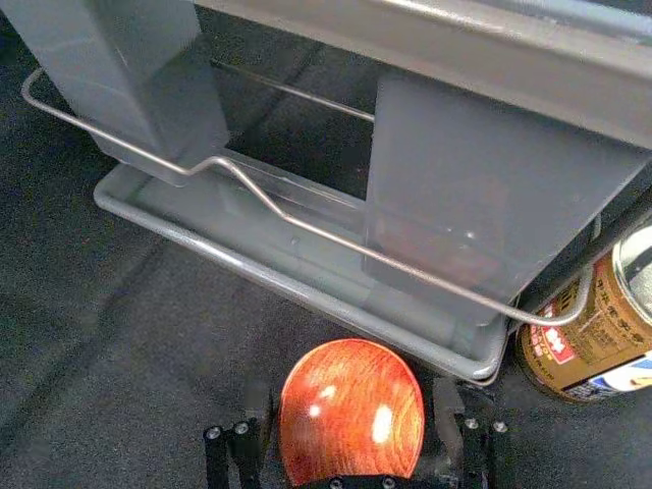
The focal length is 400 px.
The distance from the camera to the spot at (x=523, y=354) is 18.2 centimeters.
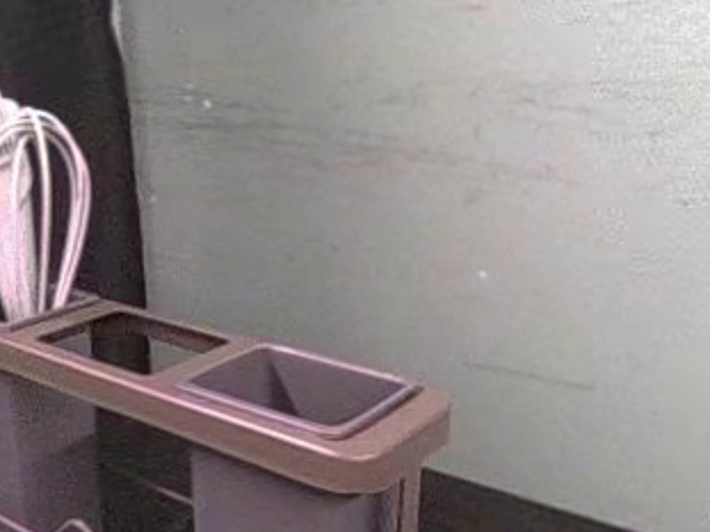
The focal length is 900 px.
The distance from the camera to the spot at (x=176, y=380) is 28.9 centimeters.
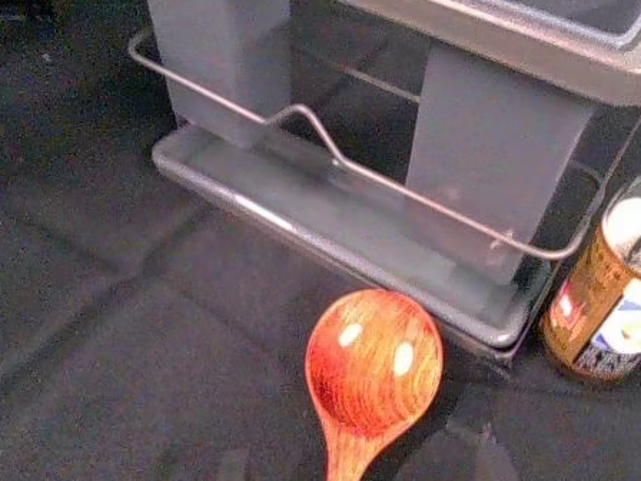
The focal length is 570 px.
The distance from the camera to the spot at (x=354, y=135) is 38.1 centimeters.
